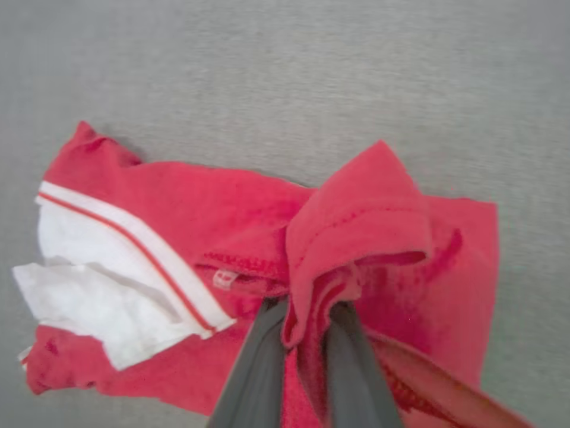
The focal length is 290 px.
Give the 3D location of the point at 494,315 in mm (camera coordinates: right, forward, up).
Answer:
(120, 161, -59)

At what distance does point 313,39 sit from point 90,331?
0.882 feet

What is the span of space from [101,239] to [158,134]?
0.294 ft

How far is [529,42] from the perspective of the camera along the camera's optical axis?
202mm

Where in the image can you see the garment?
(358, 208)

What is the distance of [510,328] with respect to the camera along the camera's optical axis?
0.159 m

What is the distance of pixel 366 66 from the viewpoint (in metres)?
0.217

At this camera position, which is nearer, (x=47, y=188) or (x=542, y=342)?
(x=542, y=342)

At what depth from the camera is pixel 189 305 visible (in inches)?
7.05

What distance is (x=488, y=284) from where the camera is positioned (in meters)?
0.159

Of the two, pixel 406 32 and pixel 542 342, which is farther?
pixel 406 32

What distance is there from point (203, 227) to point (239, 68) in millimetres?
135

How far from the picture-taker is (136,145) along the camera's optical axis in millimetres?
236

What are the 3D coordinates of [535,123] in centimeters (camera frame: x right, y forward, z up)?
(16.8, 18.4, 6.0)

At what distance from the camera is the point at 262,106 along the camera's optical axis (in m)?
0.223

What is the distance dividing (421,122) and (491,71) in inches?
2.62

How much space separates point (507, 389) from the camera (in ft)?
0.502
